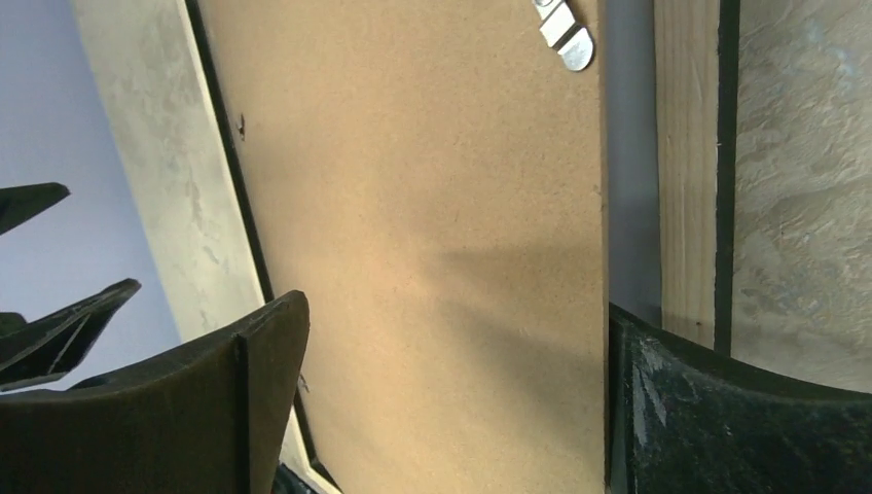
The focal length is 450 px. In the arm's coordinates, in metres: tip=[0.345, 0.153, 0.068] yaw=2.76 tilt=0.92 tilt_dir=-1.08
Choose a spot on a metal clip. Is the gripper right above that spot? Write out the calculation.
Metal clip: pixel (565, 31)
Spot straight below the gripper: (481, 281)
Gap right in the picture ≈ 0.029 m
Gap up in the picture ≈ 0.080 m
Picture right, in the arm's axes = (cos(yaw), sin(yaw)) = (cos(2.76), sin(2.76)) = (-0.928, 0.372)
Picture up, in the arm's axes = (-sin(yaw), cos(yaw)) = (-0.372, -0.928)
Move = gap right · picture right + gap up · picture up = 0.029 · (-0.928, 0.372) + 0.080 · (-0.372, -0.928) = (-0.057, -0.063) m
New position = tip + move = (0.345, 0.153) + (-0.057, -0.063) = (0.288, 0.090) m
Distance to move = √((-0.057)² + (-0.063)²) = 0.085 m
Lined up (within 0.02 m)? 0.085 ≥ 0.02, so no
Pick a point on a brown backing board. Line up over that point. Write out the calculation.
Brown backing board: pixel (482, 195)
Spot straight below the gripper: (481, 281)
Gap right in the picture ≈ 0.000 m
Gap up in the picture ≈ 0.032 m
Picture right, in the arm's axes = (cos(yaw), sin(yaw)) = (cos(2.76), sin(2.76)) = (-0.928, 0.372)
Picture up, in the arm's axes = (-sin(yaw), cos(yaw)) = (-0.372, -0.928)
Move = gap right · picture right + gap up · picture up = 0.000 · (-0.928, 0.372) + 0.032 · (-0.372, -0.928) = (-0.012, -0.030) m
New position = tip + move = (0.345, 0.153) + (-0.012, -0.030) = (0.333, 0.123) m
Distance to move = √((-0.012)² + (-0.030)²) = 0.032 m
Lined up before the move (within 0.02 m)? 0.032 ≥ 0.02, so no
